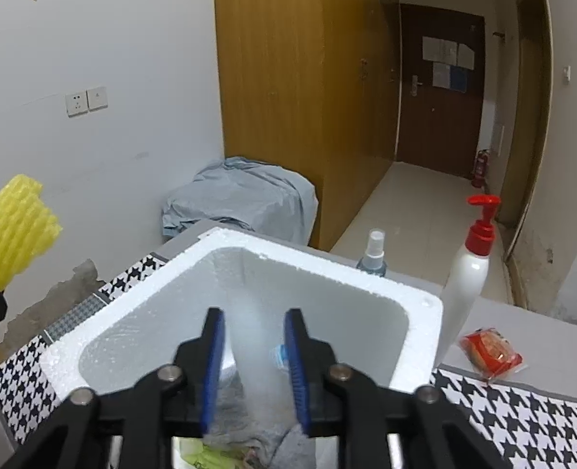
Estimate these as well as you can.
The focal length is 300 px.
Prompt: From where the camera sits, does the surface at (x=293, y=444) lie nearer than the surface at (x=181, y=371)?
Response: no

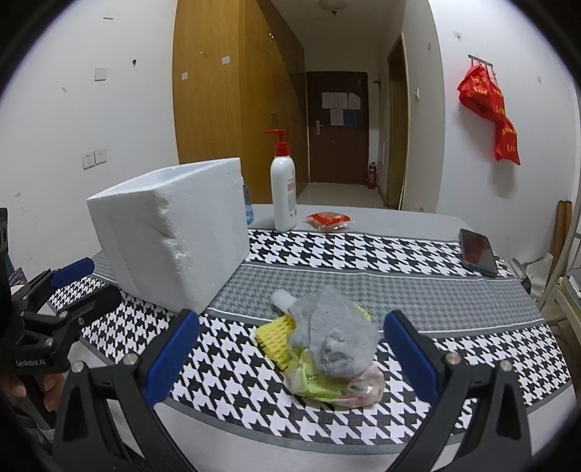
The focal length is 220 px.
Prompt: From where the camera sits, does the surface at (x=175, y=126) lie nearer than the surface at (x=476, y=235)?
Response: no

